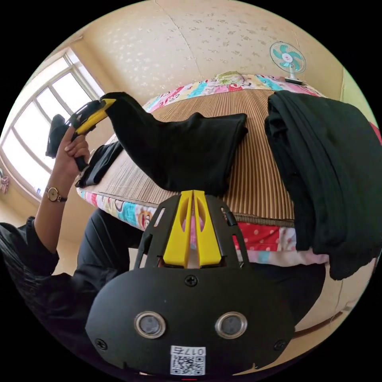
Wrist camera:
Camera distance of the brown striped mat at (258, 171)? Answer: It's about 25.2 cm away.
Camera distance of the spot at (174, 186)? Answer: It's about 30.9 cm away.
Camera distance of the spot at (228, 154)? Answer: It's about 27.8 cm away.
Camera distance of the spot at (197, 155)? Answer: It's about 31.7 cm away.
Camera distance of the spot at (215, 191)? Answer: It's about 26.2 cm away.
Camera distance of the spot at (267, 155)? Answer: It's about 25.9 cm away.
